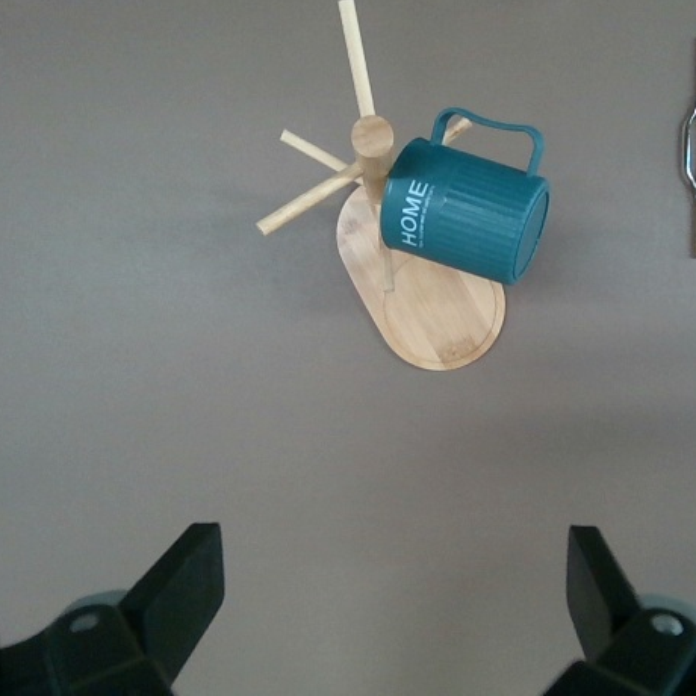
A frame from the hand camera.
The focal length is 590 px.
Q1. how much to move the arm left or right and up or down so it lines up with the thin pegs @ (354,58)
In m, please.
A1. left by 0.037 m, up by 0.217 m

Q2. how far up or down should you move the gripper, in its own frame, to line up on the thick central post @ (374,136)? In m, please.
A2. up by 0.163 m

Q3. Along the tool's pointing axis, how far past the tip is the thick central post @ (374,136)? In m, please.
A3. 0.188 m

Q4. how far do I still have to push forward to be even with the thin pegs @ (354,58)
In m, please.
A4. 0.215 m

